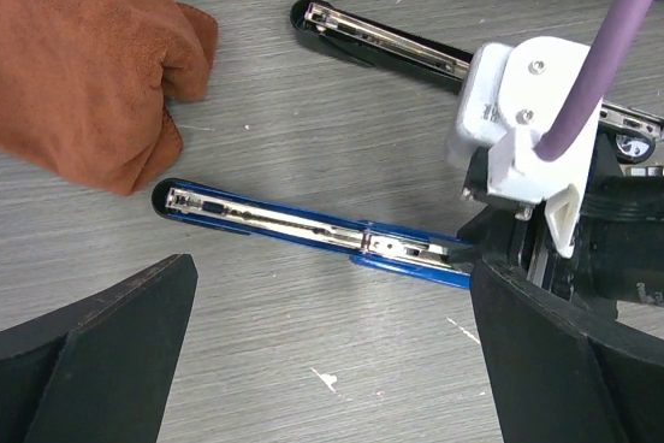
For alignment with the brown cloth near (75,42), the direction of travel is left.
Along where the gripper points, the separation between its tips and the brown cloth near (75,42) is 15 centimetres.
